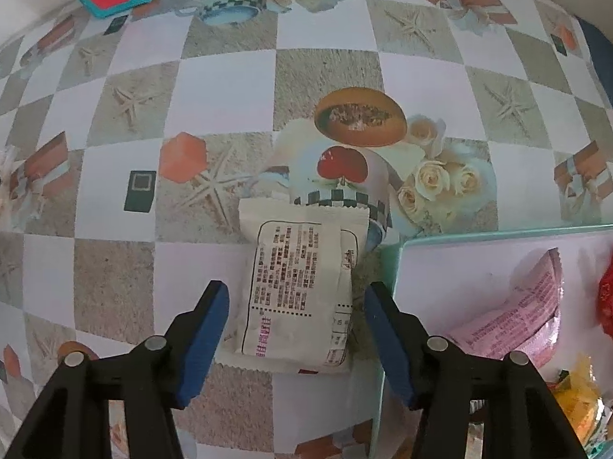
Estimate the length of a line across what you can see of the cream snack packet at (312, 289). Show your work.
Physical size: about 4.9 cm
Endpoints: (244, 279), (351, 295)
Apparent size = sqrt((351 - 244)^2 + (295 - 279)^2) = 108 px
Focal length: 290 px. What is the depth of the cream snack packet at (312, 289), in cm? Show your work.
Distance from the camera = focal length * physical size / apparent size = 290 * 4.9 / 108 = 13.2 cm
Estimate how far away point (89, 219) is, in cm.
15.5
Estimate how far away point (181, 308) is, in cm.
14.3
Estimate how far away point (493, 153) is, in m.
0.152
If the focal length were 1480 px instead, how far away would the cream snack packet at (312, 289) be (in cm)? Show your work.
Distance from the camera = focal length * physical size / apparent size = 1480 * 4.9 / 108 = 67.1 cm
